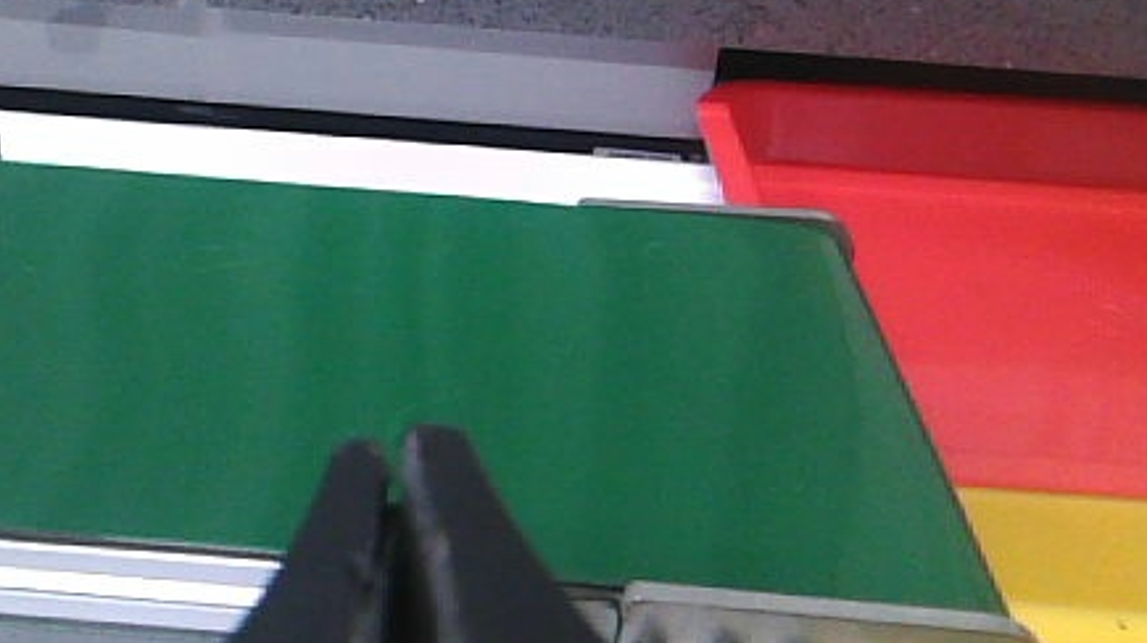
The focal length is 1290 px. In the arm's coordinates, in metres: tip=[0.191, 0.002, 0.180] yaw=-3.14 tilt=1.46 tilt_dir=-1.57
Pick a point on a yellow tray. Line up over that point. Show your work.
Yellow tray: at (1124, 583)
Where the gripper would land: below the image
Gap right in the image ≈ 0.190 m
Gap up in the image ≈ 0.169 m
Image right, in the arm's axes = (cos(yaw), sin(yaw)) = (cos(-3.14), sin(-3.14)) = (-1.000, -0.002)
Image up, in the arm's axes = (-sin(yaw), cos(yaw)) = (0.002, -1.000)
Move = gap right × image right + gap up × image up = 0.190 × (-1.000, -0.002) + 0.169 × (0.002, -1.000) = (-0.190, -0.169) m
Target = tip + move = (0.191, 0.002) + (-0.190, -0.169) = (0.001, -0.167) m
Length of the move = √((-0.190)² + (-0.169)²) = 0.254 m
Lined up already (within 0.02 m)? 0.254 ≥ 0.02, so no
